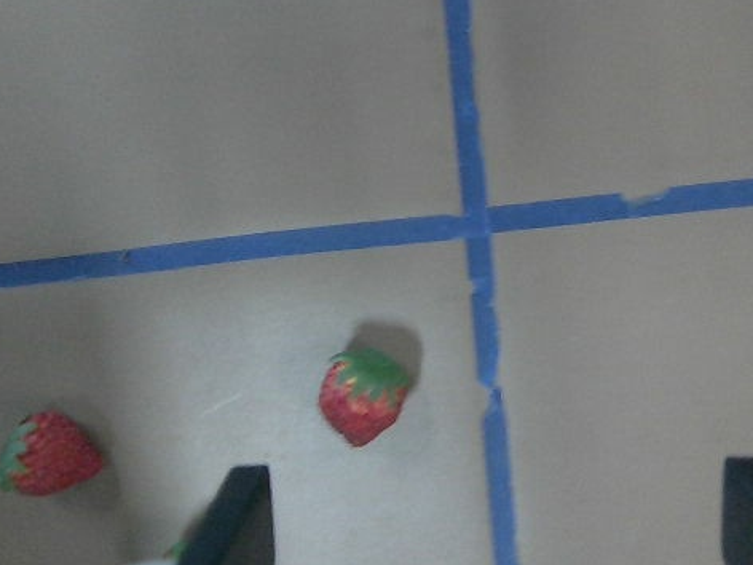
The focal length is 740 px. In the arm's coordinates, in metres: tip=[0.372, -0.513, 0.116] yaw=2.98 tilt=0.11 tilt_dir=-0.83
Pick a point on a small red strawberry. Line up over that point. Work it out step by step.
Small red strawberry: pixel (48, 457)
Where the gripper would land: (500, 354)
Offset right in the picture ≈ -0.168 m
Offset up in the picture ≈ -0.033 m
Picture right, in the arm's axes = (cos(yaw), sin(yaw)) = (cos(2.98), sin(2.98)) = (-0.987, 0.161)
Picture up, in the arm's axes = (-sin(yaw), cos(yaw)) = (-0.161, -0.987)
Move = offset right × picture right + offset up × picture up = -0.168 × (-0.987, 0.161) + (-0.033) × (-0.161, -0.987) = (0.171, 0.006) m
New position = tip + move = (0.372, -0.513) + (0.171, 0.006) = (0.543, -0.507) m
Distance to move = √(0.171² + 0.006²) = 0.171 m
Lined up before the move (within 0.02 m)? 0.171 ≥ 0.02, so no
